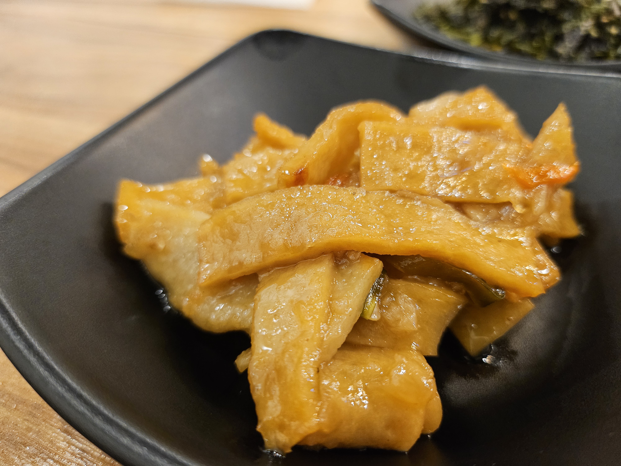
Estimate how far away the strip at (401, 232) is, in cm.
10.7
